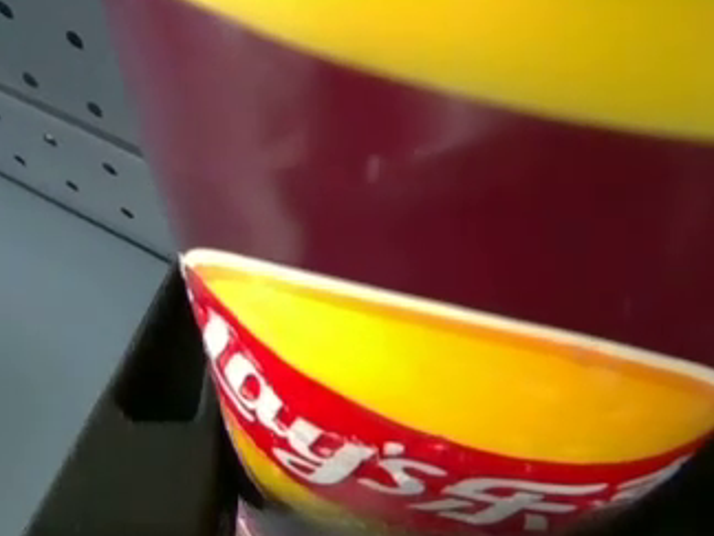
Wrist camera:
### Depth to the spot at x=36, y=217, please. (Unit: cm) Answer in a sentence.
The camera sees the spot at x=36, y=217 at a depth of 29.4 cm.

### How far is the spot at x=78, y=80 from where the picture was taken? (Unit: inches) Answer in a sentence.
The estimated depth of the spot at x=78, y=80 from the camera is 8.2 in.

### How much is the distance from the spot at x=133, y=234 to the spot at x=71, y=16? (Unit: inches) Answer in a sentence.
Measured in 3D, the distance from the spot at x=133, y=234 to the spot at x=71, y=16 is 4.2 in.

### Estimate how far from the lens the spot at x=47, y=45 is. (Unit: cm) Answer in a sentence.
In this image, the depth of the spot at x=47, y=45 is roughly 20.2 cm.

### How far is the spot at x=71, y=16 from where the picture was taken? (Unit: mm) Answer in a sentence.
The spot at x=71, y=16 appears at a camera distance of 185 mm.

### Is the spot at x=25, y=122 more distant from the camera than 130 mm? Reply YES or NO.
YES.

